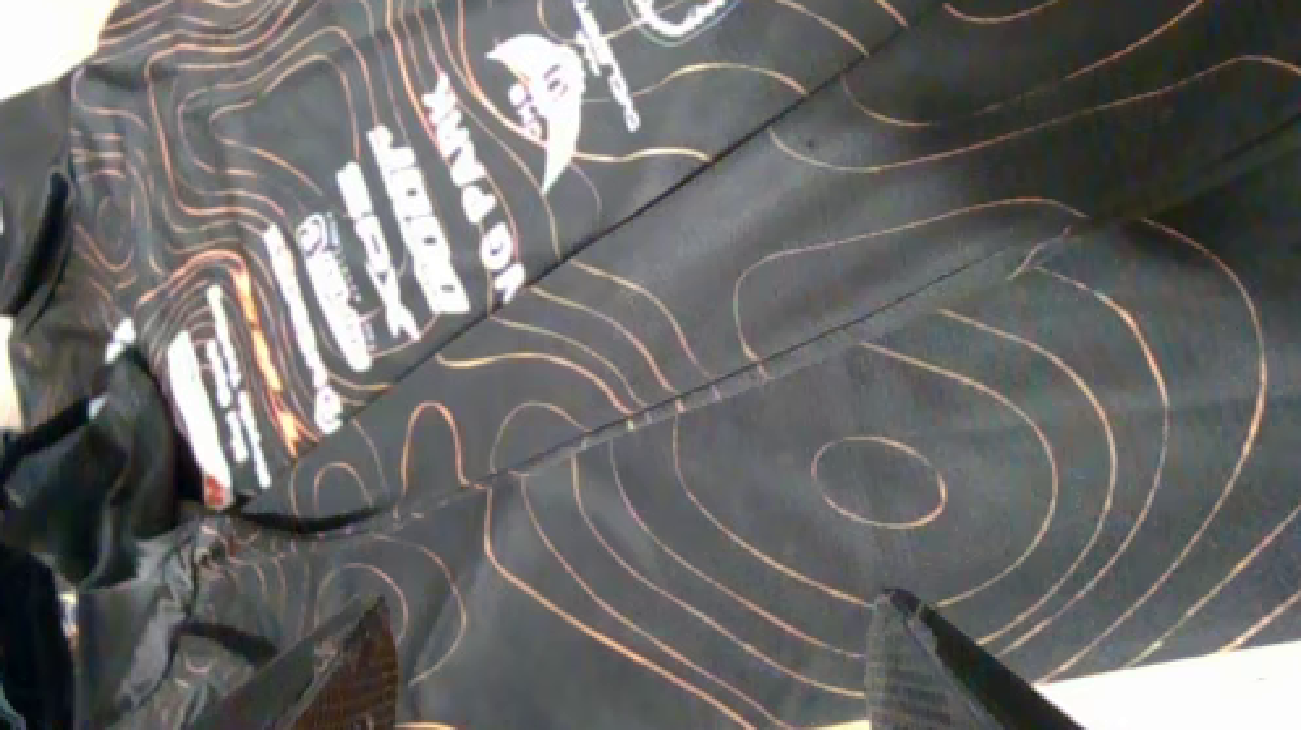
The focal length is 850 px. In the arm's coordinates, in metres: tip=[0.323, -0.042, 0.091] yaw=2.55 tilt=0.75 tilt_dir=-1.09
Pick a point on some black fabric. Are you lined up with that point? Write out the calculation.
Black fabric: pixel (980, 328)
Going straight down, the gripper lands at: (942, 483)
Offset right in the picture ≈ 0.005 m
Offset up in the picture ≈ 0.032 m
Picture right, in the arm's axes = (cos(yaw), sin(yaw)) = (cos(2.55), sin(2.55)) = (-0.830, 0.558)
Picture up, in the arm's axes = (-sin(yaw), cos(yaw)) = (-0.558, -0.830)
Move = offset right * picture right + offset up * picture up = 0.005 * (-0.830, 0.558) + 0.032 * (-0.558, -0.830) = (-0.022, -0.024) m
Goal = tip + move = (0.323, -0.042) + (-0.022, -0.024) = (0.301, -0.066) m
Distance to move = sqrt((-0.022)^2 + (-0.024)^2) = 0.033 m
Lined up (within 0.02 m)? 0.033 >= 0.02, so no
